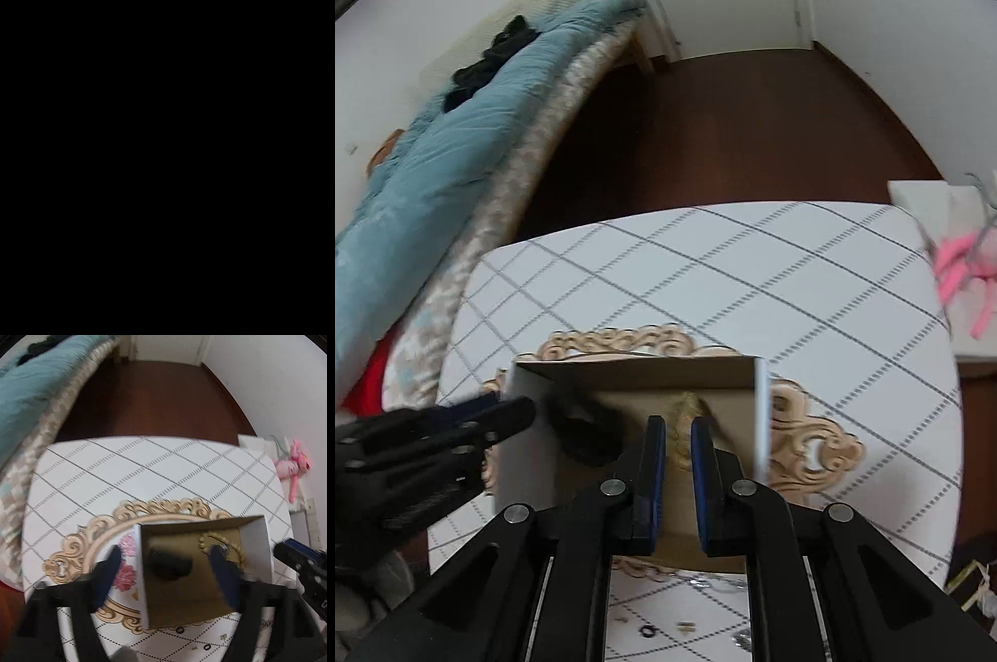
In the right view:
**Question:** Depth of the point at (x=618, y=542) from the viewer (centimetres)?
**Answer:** The depth is 6.1 centimetres.

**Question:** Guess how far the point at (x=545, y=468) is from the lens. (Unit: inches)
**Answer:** Somewhere near 9.0 inches.

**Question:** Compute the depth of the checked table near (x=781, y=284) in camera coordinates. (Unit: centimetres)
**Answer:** The depth is 24.7 centimetres.

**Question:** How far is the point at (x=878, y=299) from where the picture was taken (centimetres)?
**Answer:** Looks like 21.6 centimetres.

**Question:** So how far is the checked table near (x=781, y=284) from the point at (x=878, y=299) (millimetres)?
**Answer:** ~86 millimetres

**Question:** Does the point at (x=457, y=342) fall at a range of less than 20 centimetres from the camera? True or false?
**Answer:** False.

